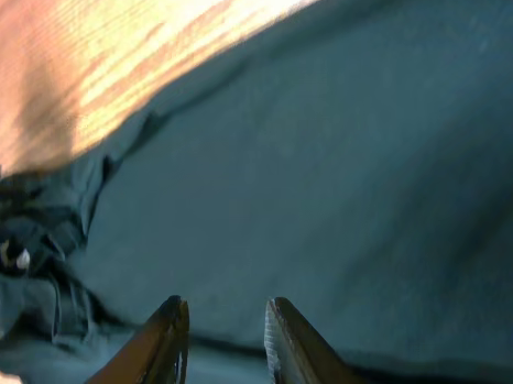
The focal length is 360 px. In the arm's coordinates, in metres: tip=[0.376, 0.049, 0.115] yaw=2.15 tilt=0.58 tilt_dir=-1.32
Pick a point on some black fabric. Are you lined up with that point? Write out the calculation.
Black fabric: pixel (342, 175)
Where the gripper would land: (344, 201)
Error right in the picture ≈ -0.002 m
Error up in the picture ≈ 0.015 m
Picture right, in the arm's axes = (cos(yaw), sin(yaw)) = (cos(2.15), sin(2.15)) = (-0.547, 0.837)
Picture up, in the arm's axes = (-sin(yaw), cos(yaw)) = (-0.837, -0.547)
Move = error right × picture right + error up × picture up = -0.002 × (-0.547, 0.837) + 0.015 × (-0.837, -0.547) = (-0.011, -0.010) m
New position = tip + move = (0.376, 0.049) + (-0.011, -0.010) = (0.365, 0.039) m
Distance to move = √((-0.011)² + (-0.010)²) = 0.015 m
Lined up (within 0.02 m)? 0.015 < 0.02, so yes
